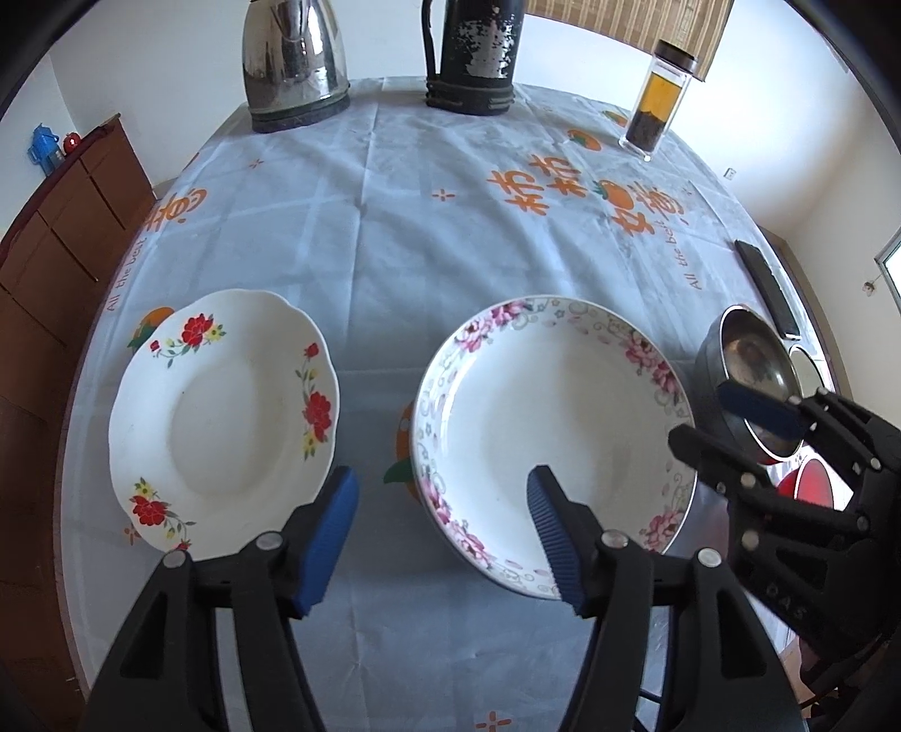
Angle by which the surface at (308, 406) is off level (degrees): 36
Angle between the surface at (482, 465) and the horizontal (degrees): 14
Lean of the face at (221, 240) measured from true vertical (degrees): 90
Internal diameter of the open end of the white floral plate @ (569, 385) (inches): 6.5
